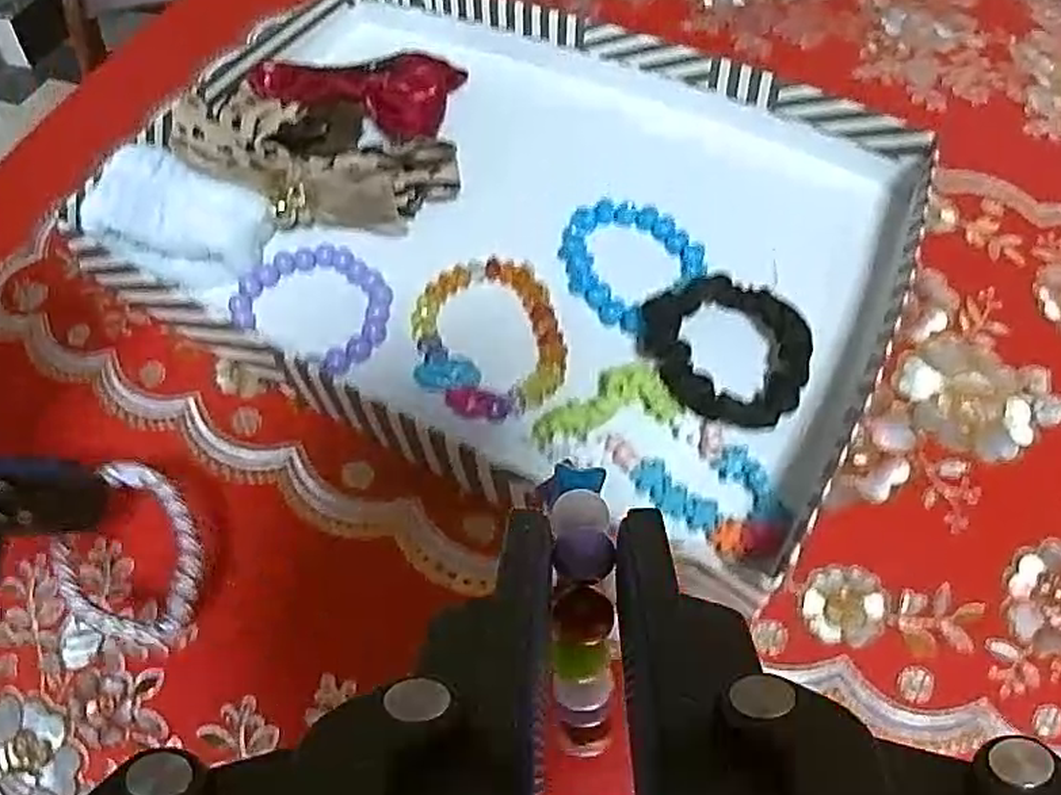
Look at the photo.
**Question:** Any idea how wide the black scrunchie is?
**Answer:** about 6.4cm

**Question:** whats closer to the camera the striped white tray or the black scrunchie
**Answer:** the black scrunchie

